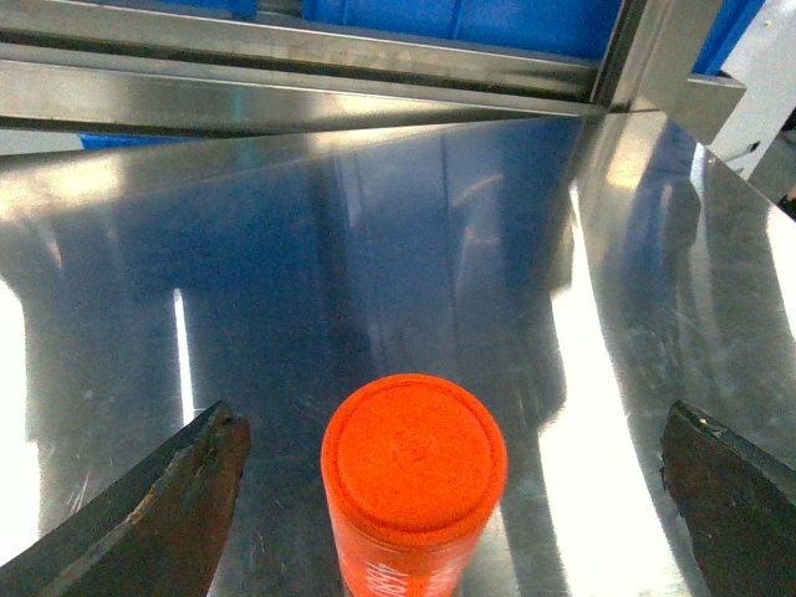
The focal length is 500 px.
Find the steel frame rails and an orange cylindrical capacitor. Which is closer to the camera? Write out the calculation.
Steel frame rails: at (311, 74), depth ≈ 42.5 cm
Orange cylindrical capacitor: at (414, 479), depth ≈ 11.7 cm
Depths: 11.7 < 42.5
Answer: orange cylindrical capacitor
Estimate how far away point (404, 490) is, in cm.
11.6
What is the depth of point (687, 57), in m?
0.44
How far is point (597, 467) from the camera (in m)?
0.22
